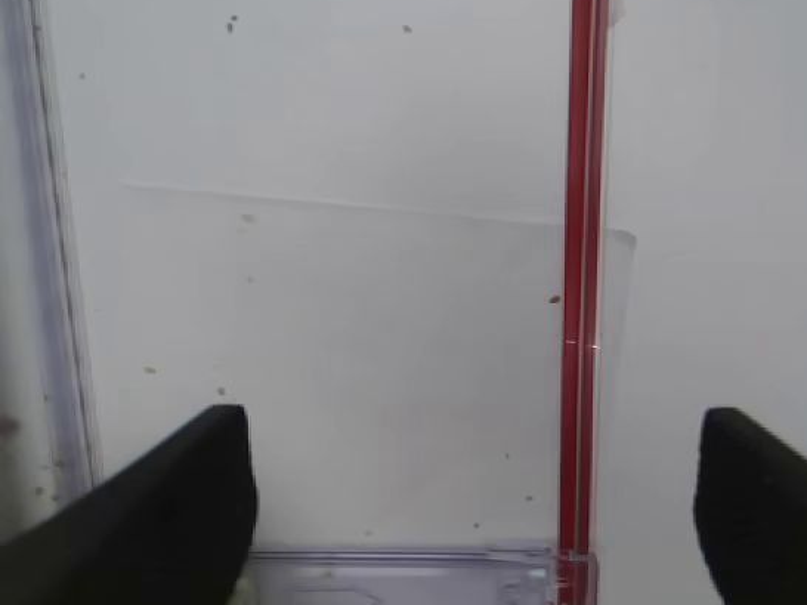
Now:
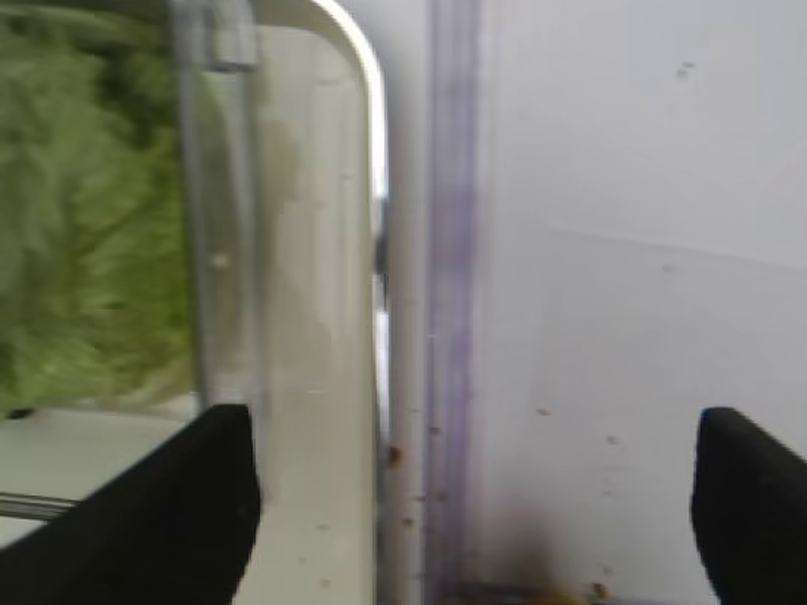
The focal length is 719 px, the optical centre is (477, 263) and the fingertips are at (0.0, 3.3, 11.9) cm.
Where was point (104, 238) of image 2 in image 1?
out of view
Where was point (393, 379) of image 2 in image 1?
out of view
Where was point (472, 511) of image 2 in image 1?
[95, 472]
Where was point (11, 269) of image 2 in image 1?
out of view
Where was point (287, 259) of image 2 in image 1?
out of view
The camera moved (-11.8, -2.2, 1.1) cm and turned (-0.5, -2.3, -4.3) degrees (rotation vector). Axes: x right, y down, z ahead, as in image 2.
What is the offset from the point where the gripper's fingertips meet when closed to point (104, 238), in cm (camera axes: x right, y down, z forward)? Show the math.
In image 1: out of view, so can't triangulate
Depth by eye ≈ 18.8 cm
Right of the camera ≈ -9.6 cm
Down from the camera ≈ -0.6 cm
Offset = (right, down, depth) − fingertips = (-9.6, -0.6, 18.8) − (0.0, 3.3, 11.9) = (-9.6, -3.9, 6.9) cm
Between the fingers? no
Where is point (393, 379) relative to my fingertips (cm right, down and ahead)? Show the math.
In image 1: out of view, so can't triangulate
Depth by eye ≈ 22.7 cm
Right of the camera = (x − centre x) × depth / focal length = (393 − 477) × 22.7 / 719 = -2.7 cm
Down from the camera = (y − centre y) × depth / focal length = (379 − 263) × 22.7 / 719 = 3.7 cm
Offset = (right, down, depth) − fingertips = (-2.7, 3.7, 22.7) − (0.0, 3.3, 11.9) = (-2.7, 0.4, 10.8) cm
Between the fingers? no
